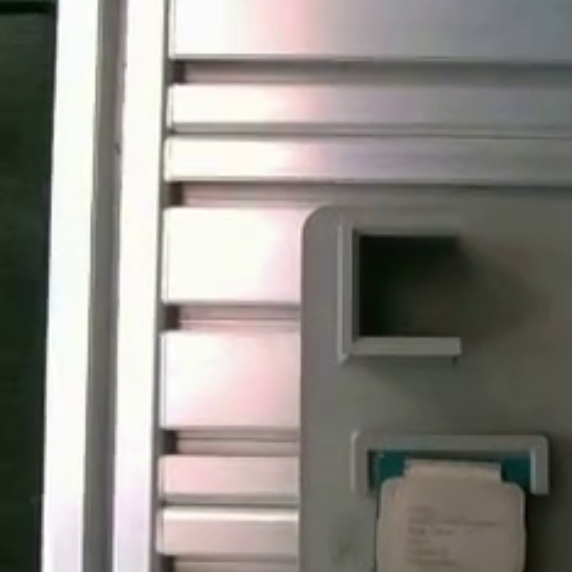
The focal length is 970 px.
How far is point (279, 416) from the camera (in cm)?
31.0
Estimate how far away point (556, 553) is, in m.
0.299
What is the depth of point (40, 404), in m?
1.151
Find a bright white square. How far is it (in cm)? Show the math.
Position in the image: (453, 524)
Opposite edges: (377, 541), (523, 547)
Apparent span = √((523 − 377)² + (547 − 541)²) = 146 px
Physical span ≈ 4.3 cm
Distance = focal length × physical span ÷ apparent span = 970 × 4.3 ÷ 146 = 28.6 cm
